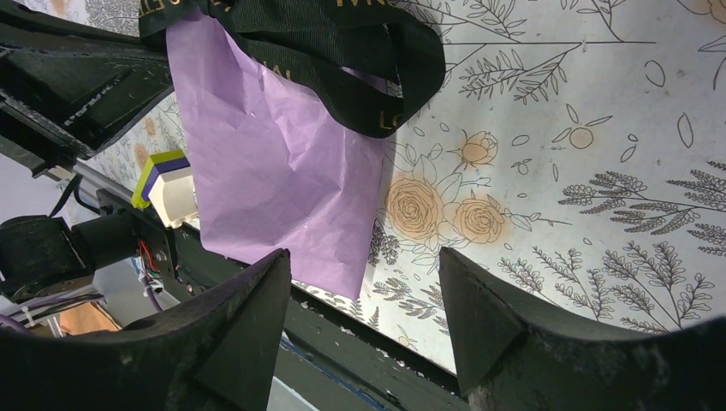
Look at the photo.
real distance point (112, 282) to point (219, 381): 73.5 cm
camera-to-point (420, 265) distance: 23.6 cm
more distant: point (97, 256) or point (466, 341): point (97, 256)
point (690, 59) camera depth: 13.2 cm
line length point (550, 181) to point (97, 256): 49.8 cm
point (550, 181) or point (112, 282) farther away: point (112, 282)
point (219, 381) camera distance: 7.9 cm
